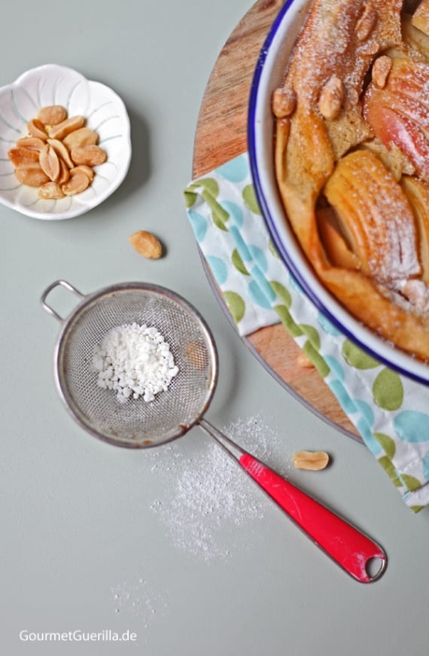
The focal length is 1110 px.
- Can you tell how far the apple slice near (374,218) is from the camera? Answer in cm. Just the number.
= 44.1
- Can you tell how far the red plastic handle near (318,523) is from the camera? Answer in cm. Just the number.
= 52.3
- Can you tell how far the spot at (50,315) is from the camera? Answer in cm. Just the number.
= 53.7
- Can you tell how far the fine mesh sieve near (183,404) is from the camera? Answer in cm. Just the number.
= 53.4
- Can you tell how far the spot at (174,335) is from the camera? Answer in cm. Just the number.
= 54.0
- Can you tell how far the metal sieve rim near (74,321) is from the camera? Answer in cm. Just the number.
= 52.6
